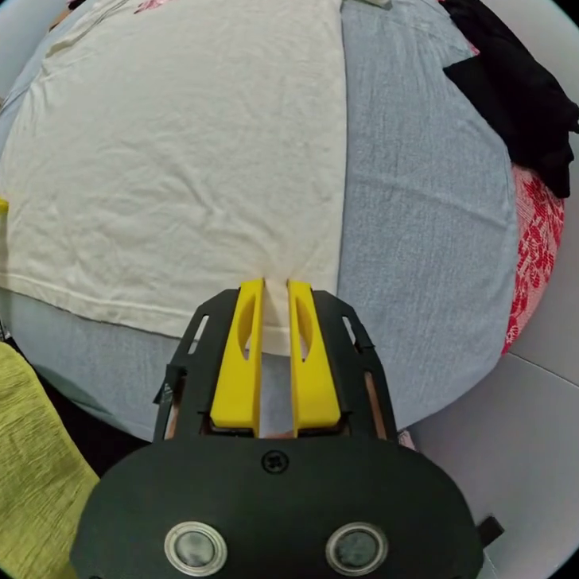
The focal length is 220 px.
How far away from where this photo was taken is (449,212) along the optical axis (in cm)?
22.9

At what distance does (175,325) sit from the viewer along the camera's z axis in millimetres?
225

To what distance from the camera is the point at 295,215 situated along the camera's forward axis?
8.59 inches

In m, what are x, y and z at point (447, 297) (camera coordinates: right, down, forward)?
(0.201, 0.008, 0.243)

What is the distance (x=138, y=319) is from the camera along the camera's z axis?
0.221 m

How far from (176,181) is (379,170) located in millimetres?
223

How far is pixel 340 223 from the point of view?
0.722ft

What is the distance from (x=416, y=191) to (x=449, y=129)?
0.131 meters

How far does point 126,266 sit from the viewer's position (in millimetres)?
213

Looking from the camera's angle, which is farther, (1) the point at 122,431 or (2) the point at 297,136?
(1) the point at 122,431

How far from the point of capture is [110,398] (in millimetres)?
236

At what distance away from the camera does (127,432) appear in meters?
0.247

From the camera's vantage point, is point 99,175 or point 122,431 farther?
point 122,431

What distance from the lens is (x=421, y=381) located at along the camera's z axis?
0.843ft

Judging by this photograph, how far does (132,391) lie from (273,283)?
243mm

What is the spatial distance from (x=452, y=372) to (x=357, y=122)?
0.351 metres

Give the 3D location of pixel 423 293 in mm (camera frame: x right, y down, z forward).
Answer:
(161, 4, 240)

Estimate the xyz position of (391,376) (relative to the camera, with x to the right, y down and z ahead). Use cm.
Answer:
(13.0, 10.8, 25.2)

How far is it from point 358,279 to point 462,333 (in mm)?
181

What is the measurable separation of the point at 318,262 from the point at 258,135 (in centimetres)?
15.2

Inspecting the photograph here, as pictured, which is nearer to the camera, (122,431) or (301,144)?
(301,144)
